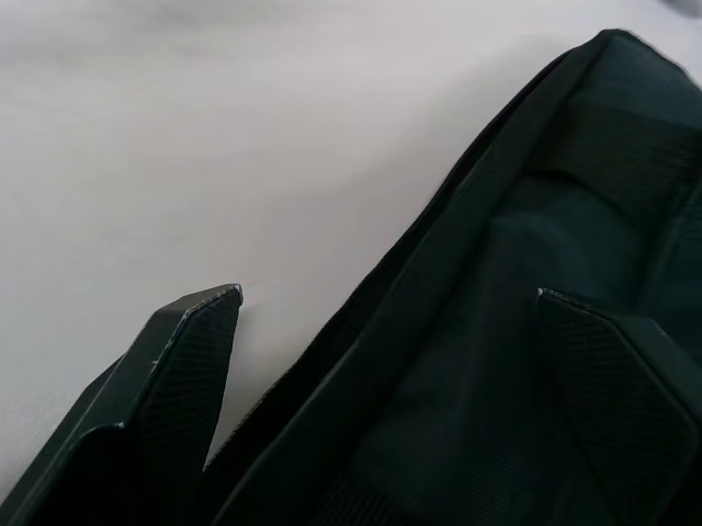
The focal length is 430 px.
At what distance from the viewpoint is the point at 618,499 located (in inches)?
2.76

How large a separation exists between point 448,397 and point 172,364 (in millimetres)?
60

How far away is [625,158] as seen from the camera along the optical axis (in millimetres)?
138

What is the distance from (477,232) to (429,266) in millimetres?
21

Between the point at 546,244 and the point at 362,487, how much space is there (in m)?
0.08

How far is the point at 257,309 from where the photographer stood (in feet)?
0.36

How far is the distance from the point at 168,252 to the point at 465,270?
0.256 ft

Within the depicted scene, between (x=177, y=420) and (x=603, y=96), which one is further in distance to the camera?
(x=603, y=96)

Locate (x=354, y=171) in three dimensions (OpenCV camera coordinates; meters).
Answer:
(0.001, -0.031, 0.145)

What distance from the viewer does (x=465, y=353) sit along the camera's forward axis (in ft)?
0.34

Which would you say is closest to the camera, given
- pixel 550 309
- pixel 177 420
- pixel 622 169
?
pixel 177 420

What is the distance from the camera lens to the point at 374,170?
14.9 cm

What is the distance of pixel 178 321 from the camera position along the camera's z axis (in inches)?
2.82

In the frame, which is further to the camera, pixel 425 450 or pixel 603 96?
pixel 603 96

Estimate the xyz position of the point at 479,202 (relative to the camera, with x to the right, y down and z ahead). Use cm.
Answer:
(3.7, -1.8, 12.3)

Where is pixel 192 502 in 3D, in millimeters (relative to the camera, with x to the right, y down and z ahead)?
(-28, 42, 74)

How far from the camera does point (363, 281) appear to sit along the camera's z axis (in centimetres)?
11.1

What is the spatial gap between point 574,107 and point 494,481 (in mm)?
123

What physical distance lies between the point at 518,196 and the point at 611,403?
0.07 metres

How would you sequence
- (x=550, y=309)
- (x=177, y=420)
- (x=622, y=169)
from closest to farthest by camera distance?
1. (x=177, y=420)
2. (x=550, y=309)
3. (x=622, y=169)

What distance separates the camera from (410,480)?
0.284 ft

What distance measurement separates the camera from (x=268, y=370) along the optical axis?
10.3cm
